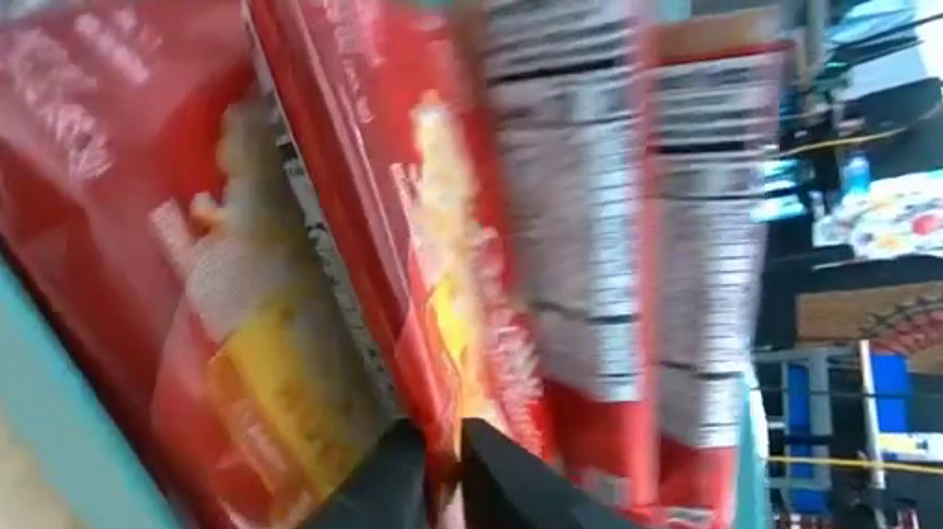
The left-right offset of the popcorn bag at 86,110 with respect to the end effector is 50mm left.
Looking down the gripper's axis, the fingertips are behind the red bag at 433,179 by 14mm.
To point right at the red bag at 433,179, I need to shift 3mm left and 45mm up.
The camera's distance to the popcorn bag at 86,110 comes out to 79mm.
